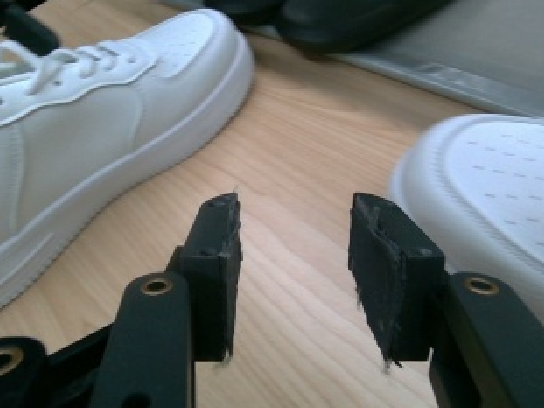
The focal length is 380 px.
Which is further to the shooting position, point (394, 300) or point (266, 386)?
point (266, 386)

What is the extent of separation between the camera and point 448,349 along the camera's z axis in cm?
7.1

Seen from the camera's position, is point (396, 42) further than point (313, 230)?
Yes

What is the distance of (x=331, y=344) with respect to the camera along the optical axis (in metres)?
0.184

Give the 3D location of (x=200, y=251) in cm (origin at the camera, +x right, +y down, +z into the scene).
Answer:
(-1.4, 0.9, 7.5)

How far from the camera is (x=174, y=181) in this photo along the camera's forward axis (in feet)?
0.873

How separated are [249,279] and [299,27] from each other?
19.2cm

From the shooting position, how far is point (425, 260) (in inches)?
2.89

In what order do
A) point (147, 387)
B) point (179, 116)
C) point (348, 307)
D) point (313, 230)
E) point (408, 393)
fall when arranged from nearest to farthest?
point (147, 387) < point (408, 393) < point (348, 307) < point (313, 230) < point (179, 116)

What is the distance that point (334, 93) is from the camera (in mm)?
286

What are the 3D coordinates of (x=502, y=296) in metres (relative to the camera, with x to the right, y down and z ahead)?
(0.041, 0.016, 0.067)

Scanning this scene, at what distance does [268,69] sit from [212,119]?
0.266ft

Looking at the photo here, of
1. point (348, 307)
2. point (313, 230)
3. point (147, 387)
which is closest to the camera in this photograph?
point (147, 387)

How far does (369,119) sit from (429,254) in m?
0.205

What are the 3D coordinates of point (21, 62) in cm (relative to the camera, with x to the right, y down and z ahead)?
(-14.1, -8.0, 21.1)

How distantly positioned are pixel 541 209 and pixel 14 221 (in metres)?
0.251

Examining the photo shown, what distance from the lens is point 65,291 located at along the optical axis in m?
0.230

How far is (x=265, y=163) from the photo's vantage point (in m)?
0.259

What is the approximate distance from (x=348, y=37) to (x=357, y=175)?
0.364 ft

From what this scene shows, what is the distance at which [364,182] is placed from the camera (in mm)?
235

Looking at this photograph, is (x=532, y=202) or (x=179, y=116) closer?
(x=532, y=202)

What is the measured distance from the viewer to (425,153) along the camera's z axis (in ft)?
0.564

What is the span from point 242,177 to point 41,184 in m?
0.119
